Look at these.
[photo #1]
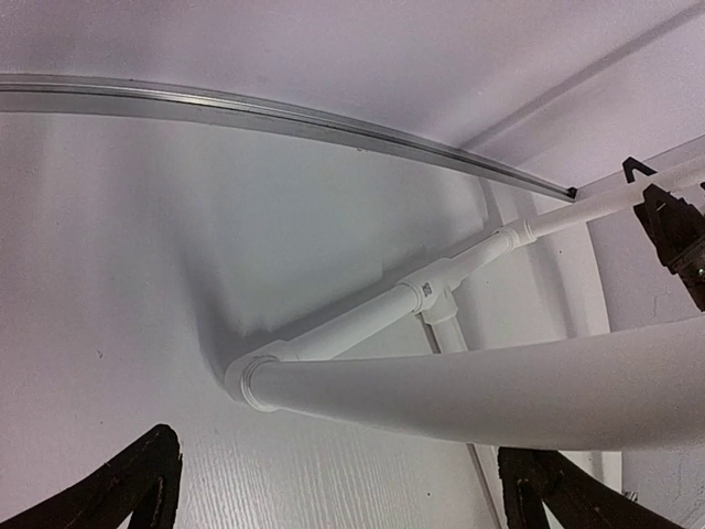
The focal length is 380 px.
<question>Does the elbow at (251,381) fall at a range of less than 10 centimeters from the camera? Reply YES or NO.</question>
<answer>NO</answer>
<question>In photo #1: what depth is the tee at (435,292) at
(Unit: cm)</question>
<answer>32.8</answer>
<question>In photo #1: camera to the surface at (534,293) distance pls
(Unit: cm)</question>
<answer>49.1</answer>
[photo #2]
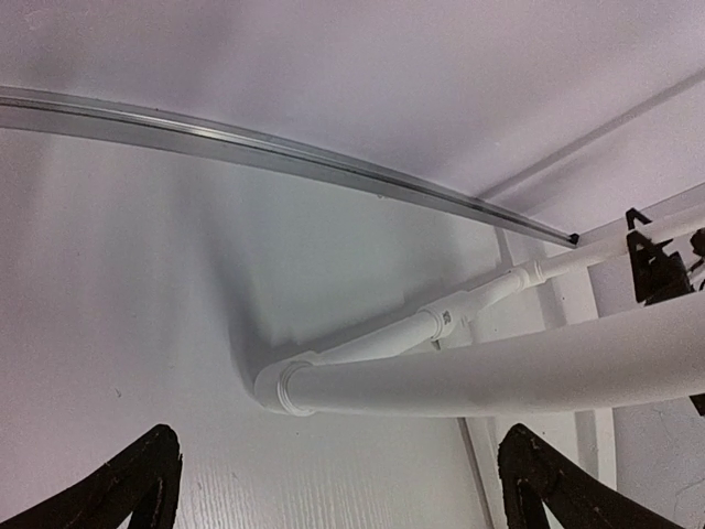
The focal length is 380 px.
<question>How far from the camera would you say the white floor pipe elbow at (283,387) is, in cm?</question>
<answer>21.7</answer>
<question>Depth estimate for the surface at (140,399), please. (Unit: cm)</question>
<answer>19.5</answer>
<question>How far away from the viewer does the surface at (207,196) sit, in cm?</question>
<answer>26.6</answer>
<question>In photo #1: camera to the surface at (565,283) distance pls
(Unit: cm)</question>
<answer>56.7</answer>
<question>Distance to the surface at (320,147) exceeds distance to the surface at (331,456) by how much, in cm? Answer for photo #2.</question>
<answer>11.5</answer>
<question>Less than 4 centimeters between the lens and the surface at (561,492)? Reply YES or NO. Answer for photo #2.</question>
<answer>NO</answer>
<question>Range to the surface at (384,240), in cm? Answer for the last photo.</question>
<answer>36.1</answer>
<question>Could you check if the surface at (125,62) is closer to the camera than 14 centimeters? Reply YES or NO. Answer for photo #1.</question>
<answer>NO</answer>
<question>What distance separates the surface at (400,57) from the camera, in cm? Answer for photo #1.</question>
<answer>31.2</answer>
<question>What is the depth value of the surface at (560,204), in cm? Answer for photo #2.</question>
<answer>58.0</answer>
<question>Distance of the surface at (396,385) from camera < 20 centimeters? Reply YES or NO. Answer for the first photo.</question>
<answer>YES</answer>
